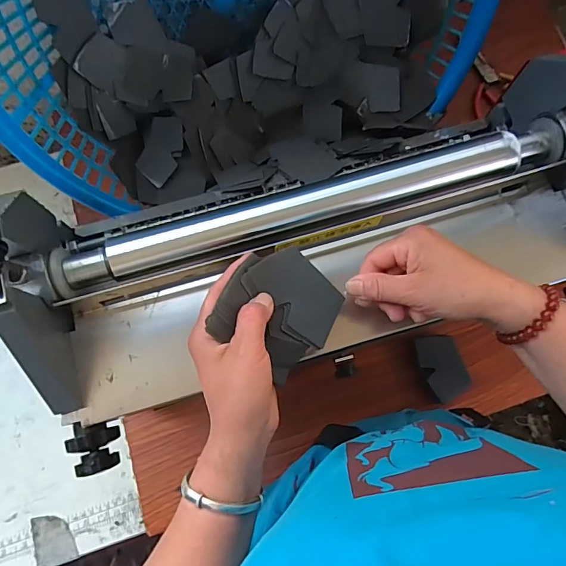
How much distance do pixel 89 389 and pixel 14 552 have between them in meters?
0.31

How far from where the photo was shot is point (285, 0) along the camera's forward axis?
0.50 metres

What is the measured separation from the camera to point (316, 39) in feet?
1.75

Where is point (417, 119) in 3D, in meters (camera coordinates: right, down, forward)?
(0.172, -0.209, 0.554)

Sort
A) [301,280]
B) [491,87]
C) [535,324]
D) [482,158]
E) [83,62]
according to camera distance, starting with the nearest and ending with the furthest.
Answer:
1. [535,324]
2. [301,280]
3. [482,158]
4. [83,62]
5. [491,87]

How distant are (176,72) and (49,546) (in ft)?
1.93

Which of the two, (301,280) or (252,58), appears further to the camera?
(252,58)

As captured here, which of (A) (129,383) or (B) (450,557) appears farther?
(A) (129,383)

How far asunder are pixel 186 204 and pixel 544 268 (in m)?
0.37

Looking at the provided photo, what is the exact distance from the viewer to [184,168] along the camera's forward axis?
541 millimetres

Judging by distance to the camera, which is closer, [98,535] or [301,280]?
[301,280]

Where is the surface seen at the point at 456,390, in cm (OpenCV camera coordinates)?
(22.2, 13.7, 55.4)

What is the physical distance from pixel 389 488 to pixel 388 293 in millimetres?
150

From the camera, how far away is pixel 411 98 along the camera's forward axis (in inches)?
21.84

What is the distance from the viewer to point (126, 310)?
15.71 inches

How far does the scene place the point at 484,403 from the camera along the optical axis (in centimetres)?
55.5

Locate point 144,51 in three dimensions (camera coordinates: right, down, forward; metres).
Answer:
(-0.162, -0.271, 0.509)

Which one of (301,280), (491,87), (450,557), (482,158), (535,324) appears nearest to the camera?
(450,557)

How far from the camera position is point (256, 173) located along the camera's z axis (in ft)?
1.66

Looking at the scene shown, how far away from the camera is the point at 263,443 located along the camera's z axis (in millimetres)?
315

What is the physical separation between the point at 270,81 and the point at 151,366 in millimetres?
371

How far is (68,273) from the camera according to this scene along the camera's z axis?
0.37 meters

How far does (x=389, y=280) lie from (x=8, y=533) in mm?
554
